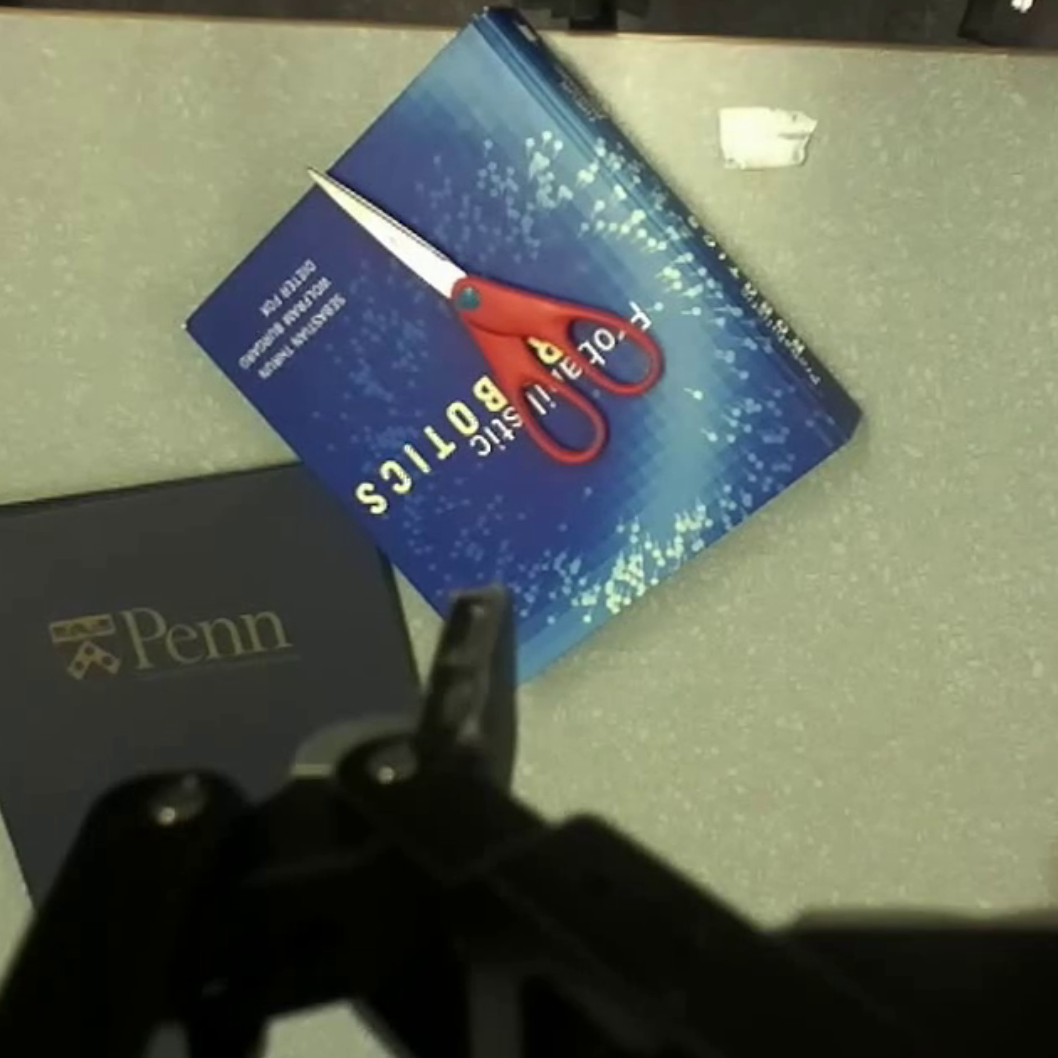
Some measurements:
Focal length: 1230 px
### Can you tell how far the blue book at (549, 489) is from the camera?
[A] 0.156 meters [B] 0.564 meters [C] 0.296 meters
B

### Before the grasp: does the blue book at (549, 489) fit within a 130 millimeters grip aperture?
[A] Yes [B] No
B

